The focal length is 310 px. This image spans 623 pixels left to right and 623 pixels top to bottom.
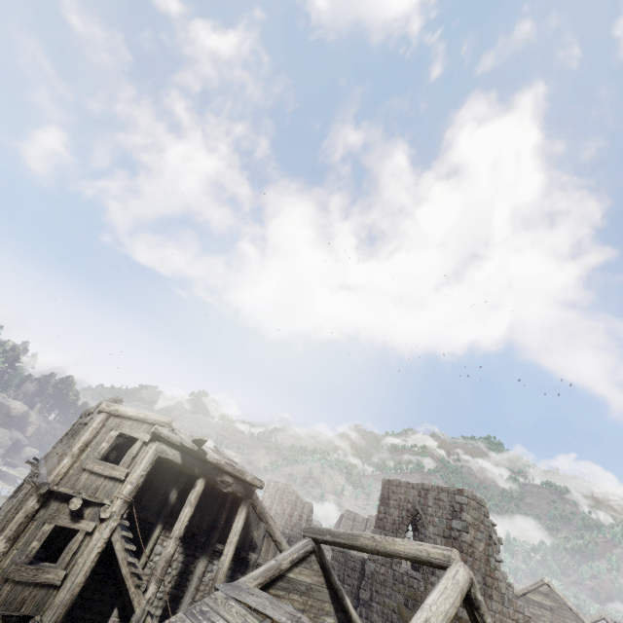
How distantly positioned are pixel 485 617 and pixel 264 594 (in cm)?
479

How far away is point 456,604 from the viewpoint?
5.93m

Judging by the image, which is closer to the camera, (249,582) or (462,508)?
(249,582)

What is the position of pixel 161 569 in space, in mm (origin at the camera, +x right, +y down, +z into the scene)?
(-5020, 8627, 10398)

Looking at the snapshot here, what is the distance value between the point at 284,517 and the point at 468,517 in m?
37.0

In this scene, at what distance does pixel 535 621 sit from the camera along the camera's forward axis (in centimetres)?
2208

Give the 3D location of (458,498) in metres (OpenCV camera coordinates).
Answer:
(7.75, 9.91, 16.47)

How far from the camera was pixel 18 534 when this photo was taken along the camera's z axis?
874 centimetres

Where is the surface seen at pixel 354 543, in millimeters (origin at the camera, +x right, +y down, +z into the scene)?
(1208, 6475, 8688)

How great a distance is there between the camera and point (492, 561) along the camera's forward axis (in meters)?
15.8

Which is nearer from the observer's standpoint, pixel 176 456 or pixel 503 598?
pixel 176 456

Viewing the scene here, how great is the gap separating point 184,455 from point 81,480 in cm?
317

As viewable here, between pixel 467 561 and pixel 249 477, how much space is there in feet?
37.9

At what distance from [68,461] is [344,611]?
9907 millimetres

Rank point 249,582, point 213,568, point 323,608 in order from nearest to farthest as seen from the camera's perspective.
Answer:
point 249,582, point 323,608, point 213,568

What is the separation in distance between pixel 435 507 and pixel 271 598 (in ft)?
44.9

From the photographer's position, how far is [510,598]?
16.0 meters

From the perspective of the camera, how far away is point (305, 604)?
29.6ft

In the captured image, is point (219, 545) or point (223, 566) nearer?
point (223, 566)

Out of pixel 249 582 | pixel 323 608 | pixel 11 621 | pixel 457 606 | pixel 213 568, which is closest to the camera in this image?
pixel 457 606

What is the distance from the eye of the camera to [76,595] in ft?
29.6

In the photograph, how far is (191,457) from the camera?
12086 mm

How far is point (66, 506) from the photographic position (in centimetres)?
958
